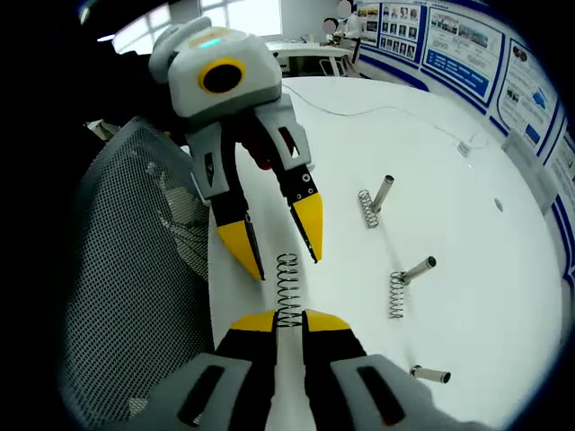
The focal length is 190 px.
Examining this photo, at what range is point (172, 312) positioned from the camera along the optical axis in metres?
0.167

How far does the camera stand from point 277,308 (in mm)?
180

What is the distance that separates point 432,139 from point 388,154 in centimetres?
19.8

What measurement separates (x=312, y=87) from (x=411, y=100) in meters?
0.385

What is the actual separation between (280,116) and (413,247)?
21.5 cm

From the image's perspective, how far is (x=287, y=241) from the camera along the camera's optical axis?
0.721 ft

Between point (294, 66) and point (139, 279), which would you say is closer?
point (139, 279)

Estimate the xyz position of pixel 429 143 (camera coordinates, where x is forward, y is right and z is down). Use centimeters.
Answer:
(33.3, 33.0, -18.7)

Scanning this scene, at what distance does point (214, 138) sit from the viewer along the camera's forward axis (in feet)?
0.405

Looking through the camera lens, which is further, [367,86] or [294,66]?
[294,66]

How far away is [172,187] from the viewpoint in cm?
22.1

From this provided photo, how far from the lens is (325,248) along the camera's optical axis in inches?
8.38

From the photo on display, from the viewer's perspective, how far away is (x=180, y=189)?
23.5 centimetres

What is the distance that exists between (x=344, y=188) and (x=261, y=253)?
14.6 cm

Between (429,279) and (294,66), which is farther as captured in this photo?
(294,66)

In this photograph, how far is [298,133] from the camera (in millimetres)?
128

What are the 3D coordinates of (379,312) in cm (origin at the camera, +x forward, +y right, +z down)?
(16.9, 9.4, 9.7)

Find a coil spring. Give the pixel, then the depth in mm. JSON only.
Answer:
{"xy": [288, 285], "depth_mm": 192}
